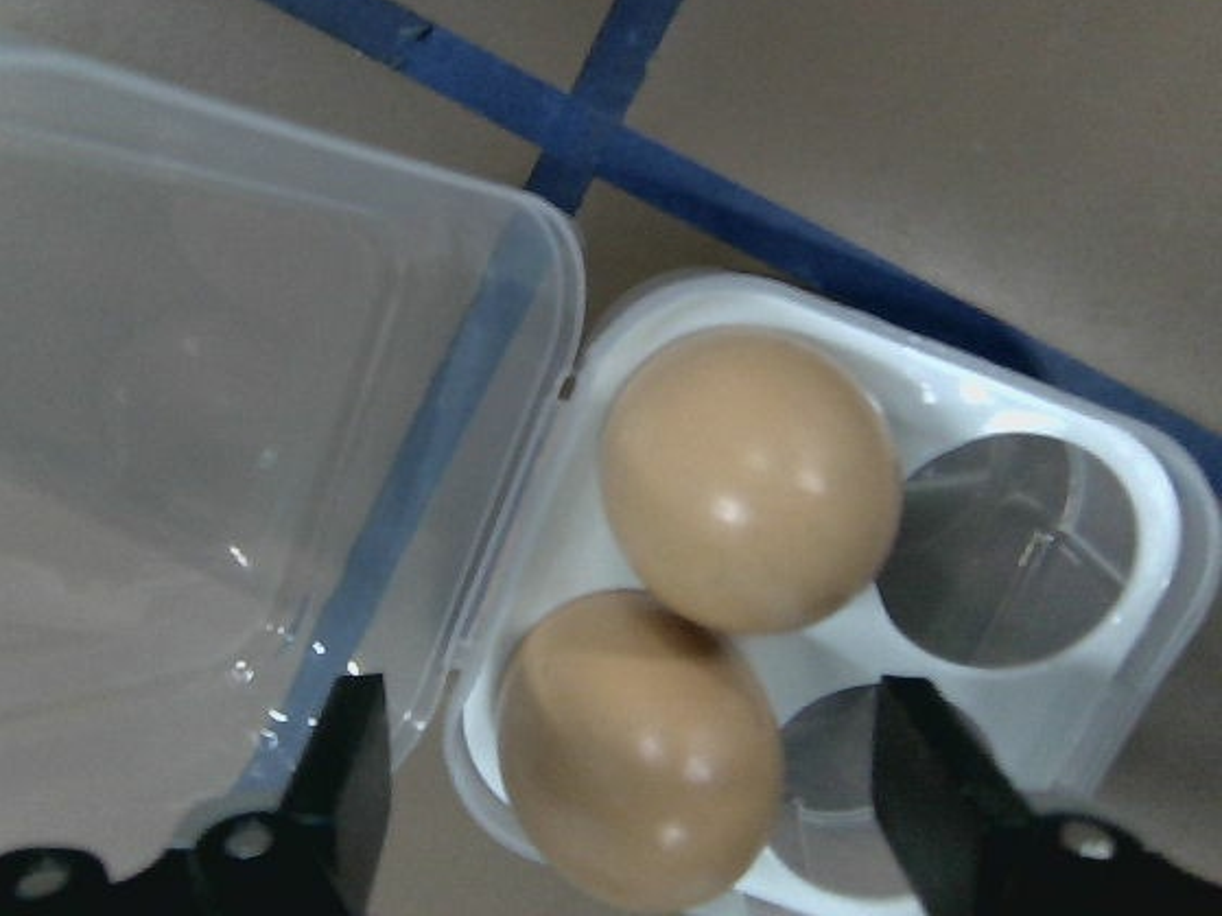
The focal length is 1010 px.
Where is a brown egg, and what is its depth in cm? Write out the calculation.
Location: (641, 761)
Edges: (525, 640), (749, 865)
Size in pixels = sqrt((749 - 525)**2 + (865 - 640)**2) = 317 px
Physical size ~ 4.5 cm
Distance = focal length * physical size / size in pixels = 1010 * 4.5 / 317 = 14.3 cm
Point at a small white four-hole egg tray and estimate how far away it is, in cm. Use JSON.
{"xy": [1054, 718], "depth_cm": 16.4}
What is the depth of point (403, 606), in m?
0.191
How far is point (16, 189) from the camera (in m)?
0.175
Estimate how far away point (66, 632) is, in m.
0.197
